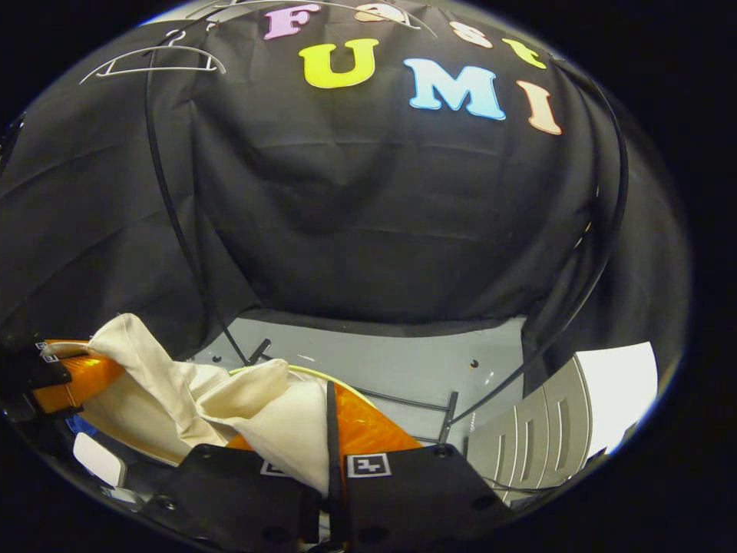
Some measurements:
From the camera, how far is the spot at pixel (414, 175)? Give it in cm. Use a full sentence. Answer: From where the picture was taken, the spot at pixel (414, 175) is about 67.1 centimeters away.
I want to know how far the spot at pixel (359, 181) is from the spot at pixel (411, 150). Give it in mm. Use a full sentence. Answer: The segment joining the spot at pixel (359, 181) and the spot at pixel (411, 150) has a length of 190 millimeters.
